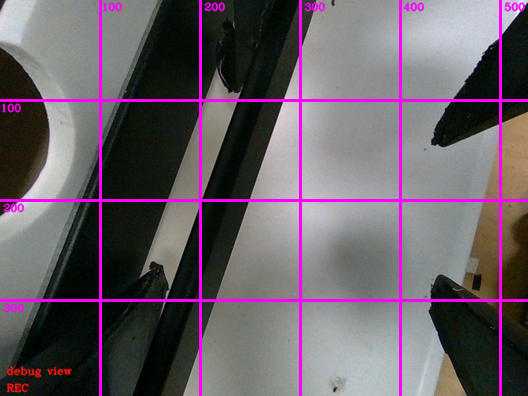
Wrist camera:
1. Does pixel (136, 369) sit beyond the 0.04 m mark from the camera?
yes
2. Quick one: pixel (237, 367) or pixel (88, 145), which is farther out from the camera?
pixel (237, 367)
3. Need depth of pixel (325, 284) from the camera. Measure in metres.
0.231
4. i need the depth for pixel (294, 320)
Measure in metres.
0.232
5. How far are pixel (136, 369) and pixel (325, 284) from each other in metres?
0.165
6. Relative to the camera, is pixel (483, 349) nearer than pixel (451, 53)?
yes
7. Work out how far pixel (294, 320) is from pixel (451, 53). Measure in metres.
0.225
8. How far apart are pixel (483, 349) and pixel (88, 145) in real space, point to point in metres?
0.112
